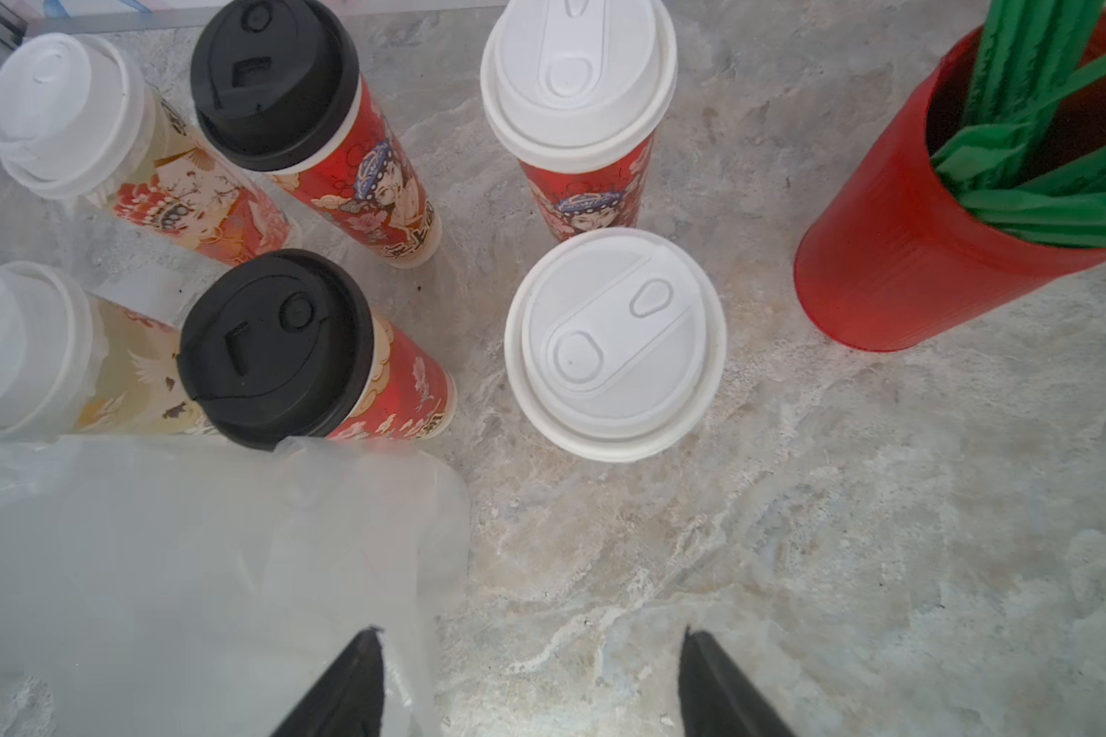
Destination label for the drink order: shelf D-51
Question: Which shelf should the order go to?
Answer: shelf D-51

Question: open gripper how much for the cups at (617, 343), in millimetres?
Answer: About 90 mm across.

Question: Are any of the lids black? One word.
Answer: Yes

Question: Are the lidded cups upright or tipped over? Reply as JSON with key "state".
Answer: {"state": "upright"}

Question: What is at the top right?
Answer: red container with green-wrapped sticks

